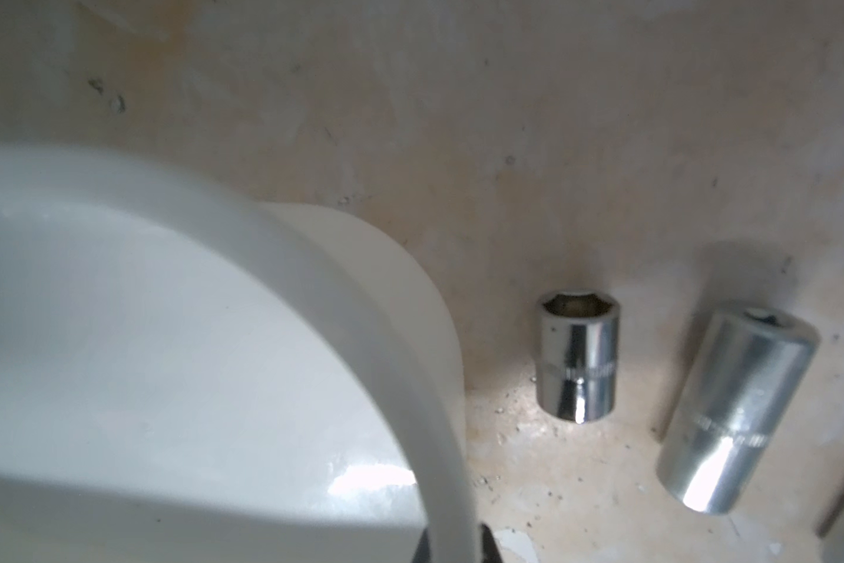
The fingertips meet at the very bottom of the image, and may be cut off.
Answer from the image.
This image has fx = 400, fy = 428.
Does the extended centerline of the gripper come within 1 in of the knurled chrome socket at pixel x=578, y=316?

No

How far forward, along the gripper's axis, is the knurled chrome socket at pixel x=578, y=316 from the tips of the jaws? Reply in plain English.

The approach depth from the fingertips to the knurled chrome socket at pixel x=578, y=316 is about 1.7 cm.

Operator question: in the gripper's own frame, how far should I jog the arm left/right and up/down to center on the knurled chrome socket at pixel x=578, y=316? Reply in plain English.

The sideways and vertical offset from the gripper's axis to the knurled chrome socket at pixel x=578, y=316 is 3.0 cm to the right and 4.9 cm up.

